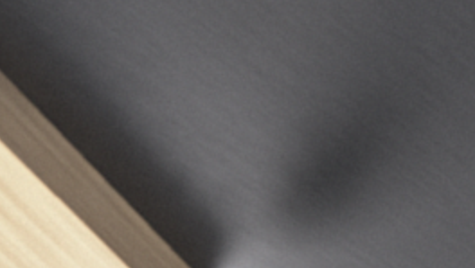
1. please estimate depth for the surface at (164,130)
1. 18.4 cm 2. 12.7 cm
2. 12.7 cm
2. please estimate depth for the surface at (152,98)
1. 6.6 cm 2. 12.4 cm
2. 12.4 cm
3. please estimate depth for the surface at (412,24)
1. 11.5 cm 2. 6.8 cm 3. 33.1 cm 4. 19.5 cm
1. 11.5 cm
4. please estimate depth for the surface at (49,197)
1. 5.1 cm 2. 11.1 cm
2. 11.1 cm
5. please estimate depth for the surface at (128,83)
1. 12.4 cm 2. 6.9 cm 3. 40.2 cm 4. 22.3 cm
1. 12.4 cm
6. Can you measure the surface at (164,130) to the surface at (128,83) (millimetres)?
14 mm
